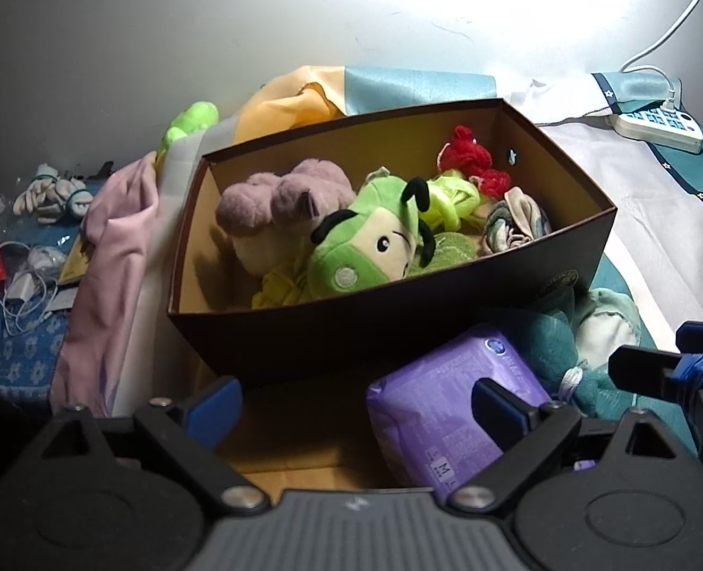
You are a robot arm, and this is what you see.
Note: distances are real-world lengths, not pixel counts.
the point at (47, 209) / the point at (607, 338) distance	828 millimeters
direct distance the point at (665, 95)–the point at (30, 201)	1172 millimeters
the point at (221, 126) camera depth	413 millimeters
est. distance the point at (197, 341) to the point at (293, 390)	91 millimeters
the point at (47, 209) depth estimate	550 millimeters
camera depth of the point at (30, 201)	561 millimeters
